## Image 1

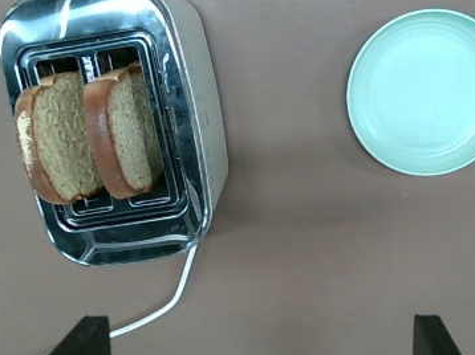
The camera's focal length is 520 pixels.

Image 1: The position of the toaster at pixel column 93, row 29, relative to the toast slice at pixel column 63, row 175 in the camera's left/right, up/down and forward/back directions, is 24 millimeters right, 120 millimeters up and 3 millimeters forward.
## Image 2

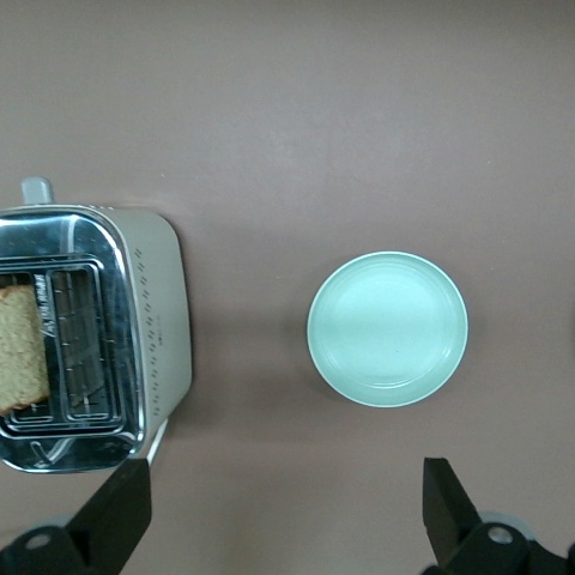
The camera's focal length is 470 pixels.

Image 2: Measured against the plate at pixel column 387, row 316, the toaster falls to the left in the image.
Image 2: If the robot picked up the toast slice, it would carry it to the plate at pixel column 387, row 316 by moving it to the right in the frame.
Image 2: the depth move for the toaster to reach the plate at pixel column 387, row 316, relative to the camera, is farther
